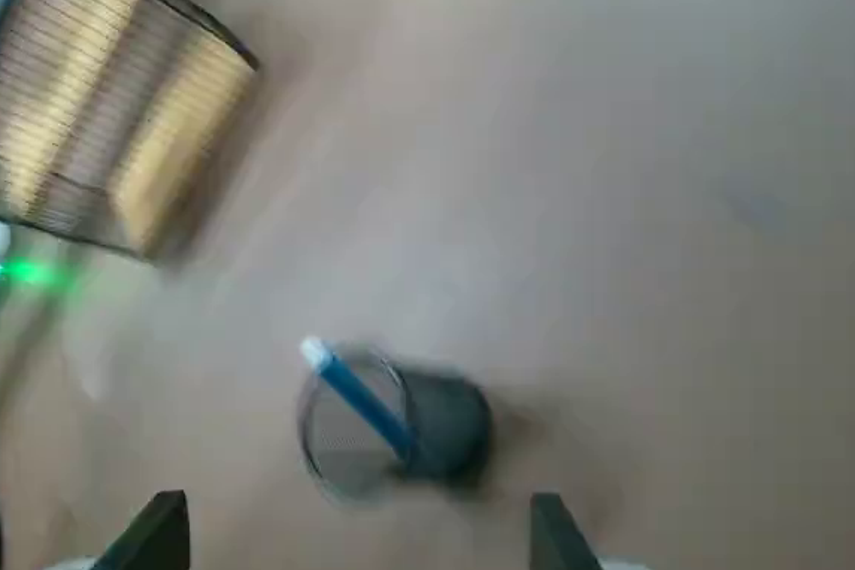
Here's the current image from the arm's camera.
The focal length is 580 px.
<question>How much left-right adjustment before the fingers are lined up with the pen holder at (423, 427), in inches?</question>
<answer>Close to 1.0 in to the right.</answer>
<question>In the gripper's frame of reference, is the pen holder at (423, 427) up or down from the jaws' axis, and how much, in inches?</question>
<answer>It's 1.9 in down in the gripper's frame.</answer>
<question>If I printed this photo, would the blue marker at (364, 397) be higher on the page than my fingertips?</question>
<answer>Yes.</answer>
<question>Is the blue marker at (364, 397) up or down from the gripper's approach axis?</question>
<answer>You'd move down.</answer>
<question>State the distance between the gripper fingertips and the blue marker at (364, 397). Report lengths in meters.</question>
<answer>Approximately 0.178 m.</answer>
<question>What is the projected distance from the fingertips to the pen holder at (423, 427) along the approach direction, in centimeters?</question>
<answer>Roughly 19.5 cm.</answer>
